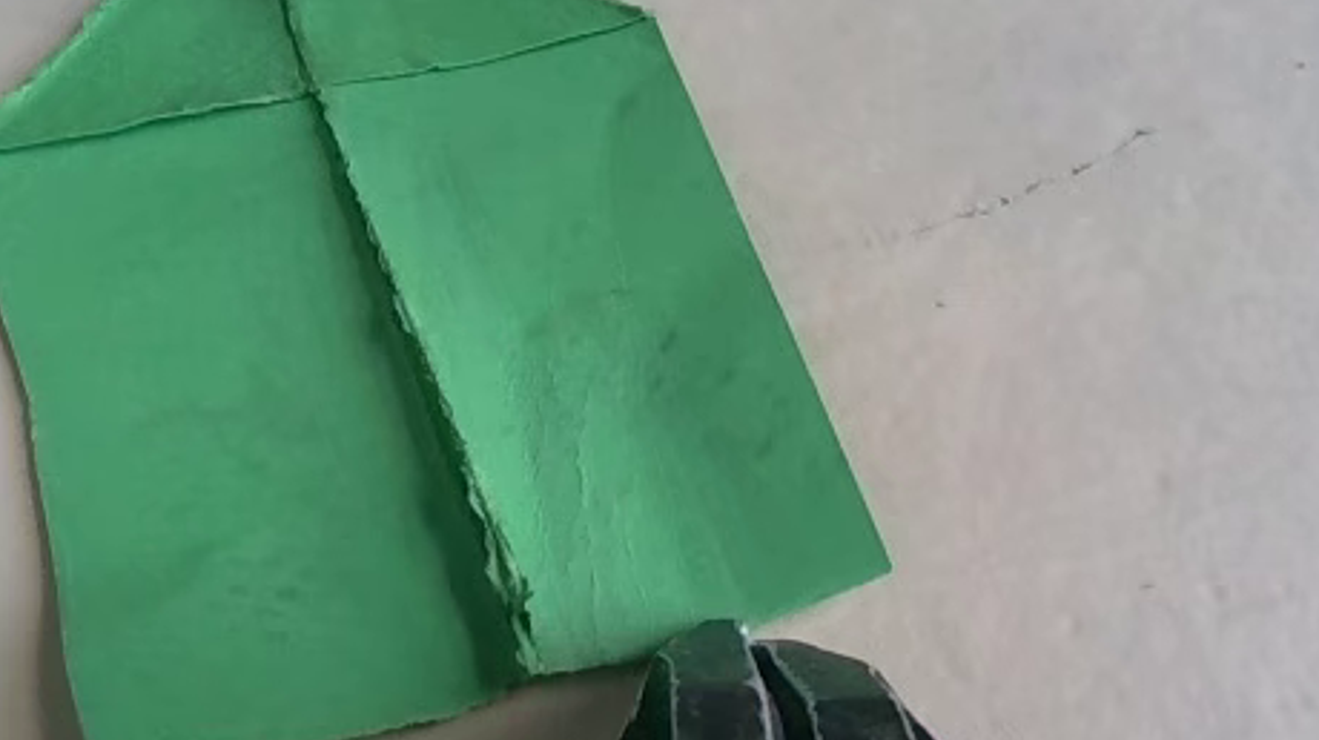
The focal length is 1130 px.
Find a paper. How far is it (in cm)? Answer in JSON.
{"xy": [428, 411], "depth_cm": 11.3}
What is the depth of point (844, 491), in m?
0.112
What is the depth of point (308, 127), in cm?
12.6
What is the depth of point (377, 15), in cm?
13.2
